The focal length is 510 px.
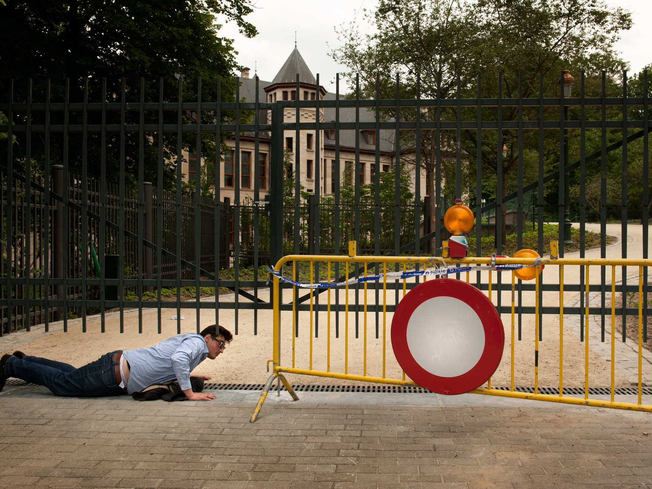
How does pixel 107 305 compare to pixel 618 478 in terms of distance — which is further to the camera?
pixel 107 305

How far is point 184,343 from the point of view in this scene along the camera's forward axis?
16.5 ft

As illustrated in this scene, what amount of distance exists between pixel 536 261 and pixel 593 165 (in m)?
55.4

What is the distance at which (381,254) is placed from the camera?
19349 mm

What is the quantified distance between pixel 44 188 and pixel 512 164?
22.7 metres

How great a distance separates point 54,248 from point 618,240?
24218 mm

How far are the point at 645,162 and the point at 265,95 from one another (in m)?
47.5

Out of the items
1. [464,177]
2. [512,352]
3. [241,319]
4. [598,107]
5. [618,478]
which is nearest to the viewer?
[618,478]

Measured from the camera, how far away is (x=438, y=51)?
22.1 m

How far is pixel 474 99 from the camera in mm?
5065

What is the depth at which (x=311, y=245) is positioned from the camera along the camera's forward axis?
6.09 metres

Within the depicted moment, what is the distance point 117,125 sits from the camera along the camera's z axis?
5668 millimetres

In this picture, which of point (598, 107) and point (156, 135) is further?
point (156, 135)

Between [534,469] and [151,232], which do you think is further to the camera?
[151,232]

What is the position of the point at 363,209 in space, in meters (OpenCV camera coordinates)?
(1.18, -1.09, 15.66)

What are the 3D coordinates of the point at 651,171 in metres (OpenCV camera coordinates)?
(21.24, -4.79, 32.36)

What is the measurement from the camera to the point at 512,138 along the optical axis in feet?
73.3

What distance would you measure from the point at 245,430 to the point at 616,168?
204 feet

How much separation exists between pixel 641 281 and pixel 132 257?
10429mm

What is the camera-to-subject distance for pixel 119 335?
792cm

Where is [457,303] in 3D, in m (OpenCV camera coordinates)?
(1.04, 0.47, 3.97)

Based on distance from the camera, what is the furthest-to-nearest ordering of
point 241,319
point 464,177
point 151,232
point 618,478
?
point 464,177 → point 151,232 → point 241,319 → point 618,478

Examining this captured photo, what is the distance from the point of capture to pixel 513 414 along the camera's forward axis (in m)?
4.44
